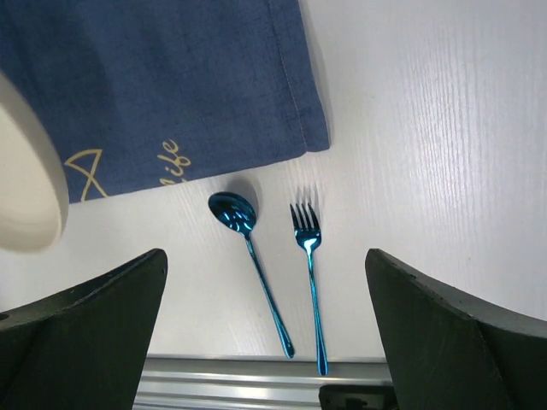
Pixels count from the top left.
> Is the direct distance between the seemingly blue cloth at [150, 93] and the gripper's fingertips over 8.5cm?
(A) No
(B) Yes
(B) Yes
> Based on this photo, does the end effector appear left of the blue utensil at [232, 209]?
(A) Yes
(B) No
(B) No
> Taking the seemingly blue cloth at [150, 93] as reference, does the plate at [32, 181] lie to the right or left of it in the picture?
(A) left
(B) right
(A) left
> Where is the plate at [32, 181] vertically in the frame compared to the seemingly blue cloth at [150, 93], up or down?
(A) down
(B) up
(A) down
